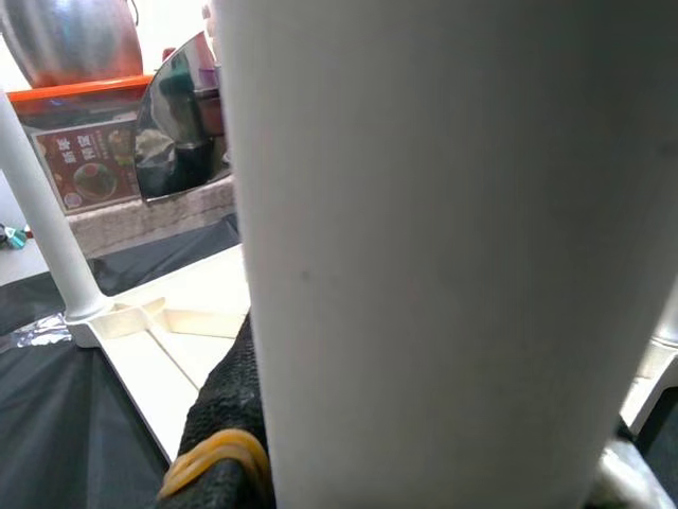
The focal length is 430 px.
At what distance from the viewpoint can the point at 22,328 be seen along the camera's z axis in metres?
0.564

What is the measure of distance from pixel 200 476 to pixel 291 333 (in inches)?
1.13

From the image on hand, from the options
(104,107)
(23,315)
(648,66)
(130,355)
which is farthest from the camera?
(104,107)

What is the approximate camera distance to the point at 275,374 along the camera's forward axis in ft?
0.197

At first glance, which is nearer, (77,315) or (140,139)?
(77,315)

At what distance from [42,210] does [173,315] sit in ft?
0.563

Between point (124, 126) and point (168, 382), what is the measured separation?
0.887m

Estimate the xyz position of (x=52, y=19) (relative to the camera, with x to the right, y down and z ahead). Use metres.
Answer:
(-0.657, -0.527, 0.979)

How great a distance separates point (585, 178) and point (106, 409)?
0.473m

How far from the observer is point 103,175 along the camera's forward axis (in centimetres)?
106.7

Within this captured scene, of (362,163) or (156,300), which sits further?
(156,300)

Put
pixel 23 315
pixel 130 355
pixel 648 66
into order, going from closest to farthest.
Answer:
1. pixel 648 66
2. pixel 130 355
3. pixel 23 315

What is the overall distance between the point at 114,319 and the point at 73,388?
0.079 m

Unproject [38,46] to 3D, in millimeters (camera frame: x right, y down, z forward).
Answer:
(-705, -477, 1003)

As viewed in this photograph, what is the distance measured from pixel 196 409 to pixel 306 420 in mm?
21

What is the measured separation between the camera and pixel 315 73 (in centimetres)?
4.3

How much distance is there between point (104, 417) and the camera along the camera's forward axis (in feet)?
1.314

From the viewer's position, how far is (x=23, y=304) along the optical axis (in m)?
0.632

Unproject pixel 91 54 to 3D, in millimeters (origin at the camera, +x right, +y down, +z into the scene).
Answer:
(-604, -476, 1039)

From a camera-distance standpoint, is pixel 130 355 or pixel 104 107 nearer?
pixel 130 355

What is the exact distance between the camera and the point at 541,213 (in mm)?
43

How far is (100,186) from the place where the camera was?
3.510 ft

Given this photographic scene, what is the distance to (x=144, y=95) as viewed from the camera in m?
1.056
